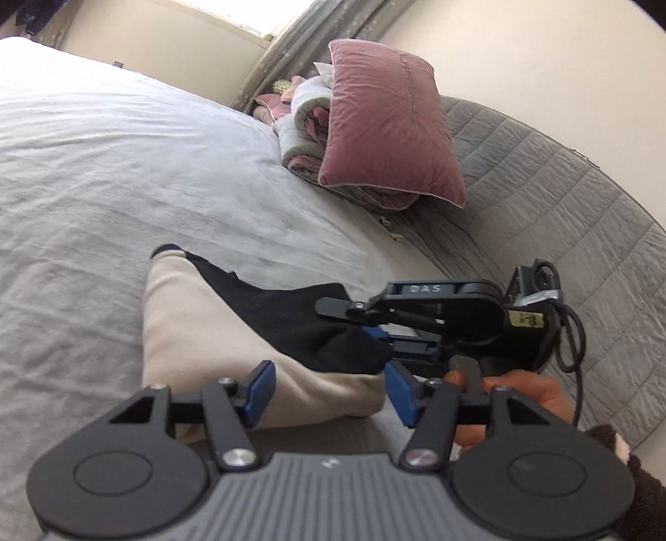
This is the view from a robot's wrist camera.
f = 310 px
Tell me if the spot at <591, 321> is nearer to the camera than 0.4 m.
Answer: no
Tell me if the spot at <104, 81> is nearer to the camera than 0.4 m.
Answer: no
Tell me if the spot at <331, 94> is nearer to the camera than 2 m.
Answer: yes
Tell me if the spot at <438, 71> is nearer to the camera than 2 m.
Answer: yes
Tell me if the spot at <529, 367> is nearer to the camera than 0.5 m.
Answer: yes
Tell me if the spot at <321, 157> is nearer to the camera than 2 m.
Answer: yes
